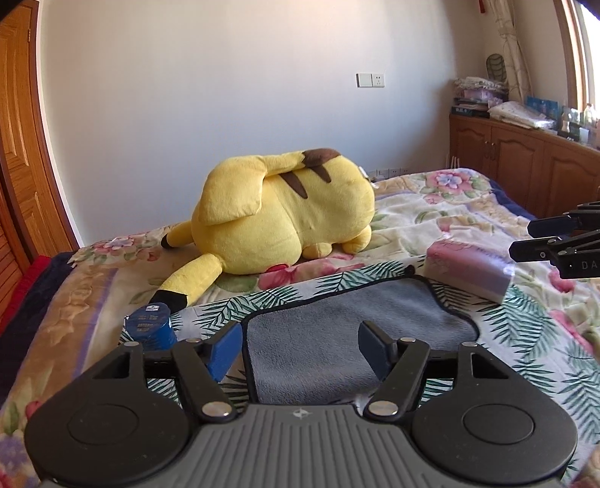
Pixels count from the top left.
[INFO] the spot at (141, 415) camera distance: 5.0 cm
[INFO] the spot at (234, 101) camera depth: 128.8 cm
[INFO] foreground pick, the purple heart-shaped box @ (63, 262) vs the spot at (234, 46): not found
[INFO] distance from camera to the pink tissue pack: 37.8 cm
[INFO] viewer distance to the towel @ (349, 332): 34.7 cm
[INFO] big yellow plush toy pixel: (284, 218)
